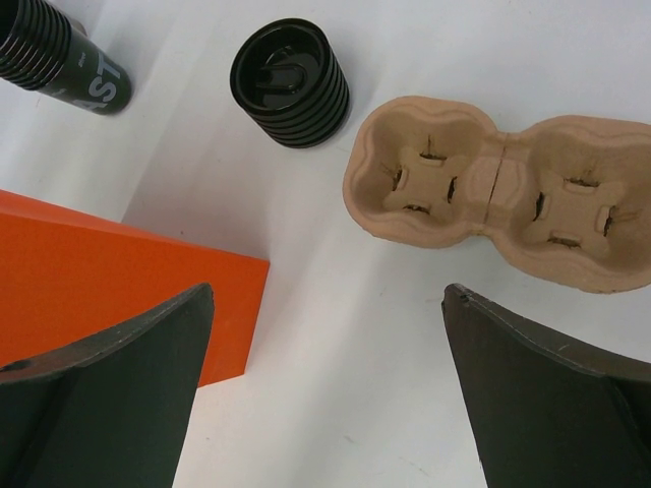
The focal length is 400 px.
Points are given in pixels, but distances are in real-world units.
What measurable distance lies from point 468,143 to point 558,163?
6.2 cm

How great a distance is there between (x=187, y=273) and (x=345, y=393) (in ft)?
0.548

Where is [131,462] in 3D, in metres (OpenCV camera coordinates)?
(-0.045, 0.049, 0.090)

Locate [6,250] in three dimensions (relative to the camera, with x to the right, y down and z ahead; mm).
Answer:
(-141, 2, 172)

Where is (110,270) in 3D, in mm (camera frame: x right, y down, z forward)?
(-123, 14, 222)

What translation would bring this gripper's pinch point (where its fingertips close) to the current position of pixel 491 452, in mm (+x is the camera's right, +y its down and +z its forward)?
(45, 39, -43)

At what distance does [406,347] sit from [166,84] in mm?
403

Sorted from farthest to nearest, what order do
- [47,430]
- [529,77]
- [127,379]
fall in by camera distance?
[529,77], [127,379], [47,430]

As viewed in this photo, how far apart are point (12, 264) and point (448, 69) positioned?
0.346 metres

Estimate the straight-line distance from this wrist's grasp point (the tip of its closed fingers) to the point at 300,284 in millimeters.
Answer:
222

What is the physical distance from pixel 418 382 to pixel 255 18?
1.349 ft

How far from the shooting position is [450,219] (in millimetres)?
304

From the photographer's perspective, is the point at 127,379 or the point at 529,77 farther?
the point at 529,77

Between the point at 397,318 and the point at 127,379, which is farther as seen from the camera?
the point at 397,318

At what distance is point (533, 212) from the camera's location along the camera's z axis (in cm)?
28.0

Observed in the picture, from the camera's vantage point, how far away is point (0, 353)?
0.177 m

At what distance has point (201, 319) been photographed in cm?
13.7

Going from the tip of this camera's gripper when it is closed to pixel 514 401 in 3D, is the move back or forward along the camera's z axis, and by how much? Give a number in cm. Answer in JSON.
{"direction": "back", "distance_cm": 5.6}

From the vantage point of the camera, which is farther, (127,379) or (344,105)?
(344,105)

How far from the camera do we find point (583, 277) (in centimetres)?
23.9

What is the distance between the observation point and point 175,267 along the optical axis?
267 mm

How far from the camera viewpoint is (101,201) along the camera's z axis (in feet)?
1.567

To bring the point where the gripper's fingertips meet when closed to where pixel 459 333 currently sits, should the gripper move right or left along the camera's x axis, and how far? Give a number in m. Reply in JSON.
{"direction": "right", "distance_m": 0.045}

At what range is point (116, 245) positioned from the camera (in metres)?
0.222

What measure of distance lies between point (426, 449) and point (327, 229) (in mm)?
201

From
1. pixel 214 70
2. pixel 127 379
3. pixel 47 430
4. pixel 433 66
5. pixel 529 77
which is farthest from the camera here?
pixel 214 70

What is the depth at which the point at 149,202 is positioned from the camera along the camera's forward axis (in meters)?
0.450
